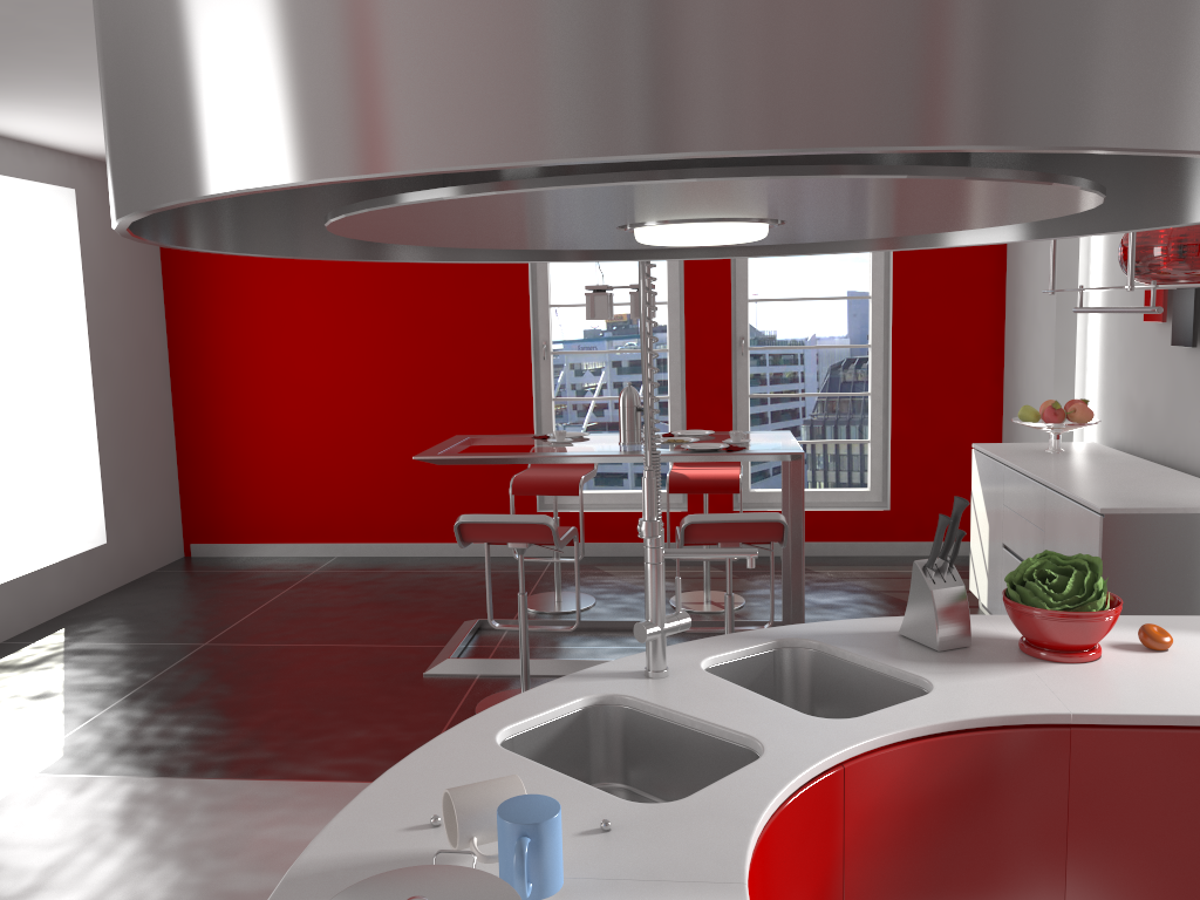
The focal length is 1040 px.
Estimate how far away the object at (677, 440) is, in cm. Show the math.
Endpoints: (661, 437), (699, 441)
Physical size ≈ 17.3 cm
Apparent size = √((699 − 661)² + (441 − 437)²) = 38 px
Depth = focal length × physical size / apparent size = 1040 × 17.3 / 38 = 473.5 cm
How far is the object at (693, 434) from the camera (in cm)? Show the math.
Endpoints: (666, 434), (714, 434)
Physical size ≈ 23.8 cm
Apparent size = 714 − 666 = 48 px
Depth = focal length × physical size / apparent size = 1040 × 23.8 / 48 = 515.7 cm
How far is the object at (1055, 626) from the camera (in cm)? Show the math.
Endpoints: (1002, 599), (1122, 606)
Physical size ≈ 25.0 cm
Apparent size = √((1122 − 1002)² + (606 − 599)²) = 120 px
Depth = focal length × physical size / apparent size = 1040 × 25.0 / 120 = 216.7 cm
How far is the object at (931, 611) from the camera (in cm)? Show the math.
Endpoints: (920, 560), (920, 643)
Physical size ≈ 18.0 cm
Apparent size = 643 − 560 = 83 px
Depth = focal length × physical size / apparent size = 1040 × 18.0 / 83 = 225.5 cm
